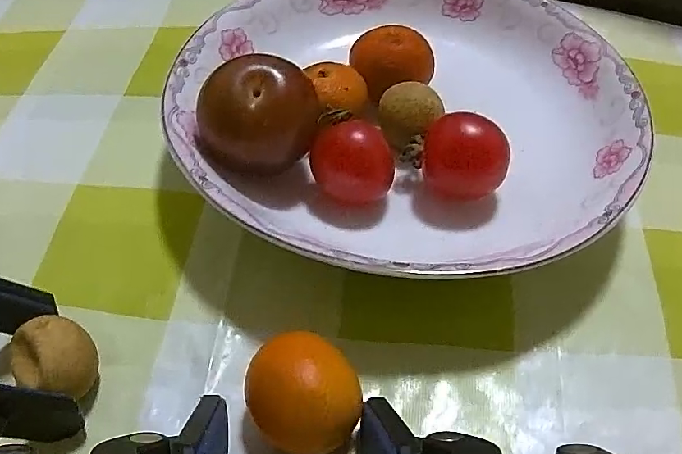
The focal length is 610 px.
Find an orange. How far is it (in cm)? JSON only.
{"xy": [303, 392], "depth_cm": 14.0}
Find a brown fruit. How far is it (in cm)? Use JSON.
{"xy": [56, 353], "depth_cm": 16.3}
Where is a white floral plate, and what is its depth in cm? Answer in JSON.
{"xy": [543, 145], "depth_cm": 22.0}
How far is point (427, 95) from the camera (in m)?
0.213
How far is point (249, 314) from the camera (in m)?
0.195
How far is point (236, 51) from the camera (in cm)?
24.6
